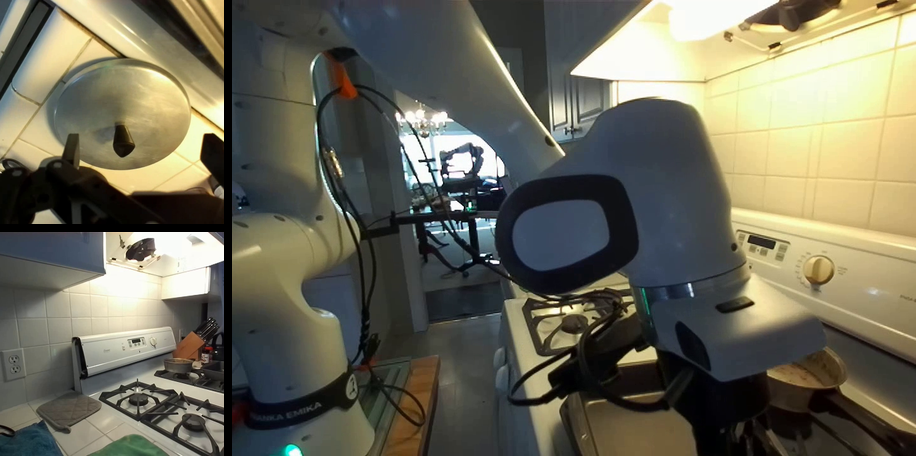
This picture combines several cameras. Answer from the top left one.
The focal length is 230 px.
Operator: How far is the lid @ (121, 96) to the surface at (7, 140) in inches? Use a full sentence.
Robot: The 3D distance between the lid @ (121, 96) and the surface at (7, 140) comes to 7 in.
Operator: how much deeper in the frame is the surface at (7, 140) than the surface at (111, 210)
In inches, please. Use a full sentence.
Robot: The depth gap between the surface at (111, 210) and the farther surface at (7, 140) is 9 in.
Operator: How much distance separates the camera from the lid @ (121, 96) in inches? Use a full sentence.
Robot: The lid @ (121, 96) sits 9 in from the camera.
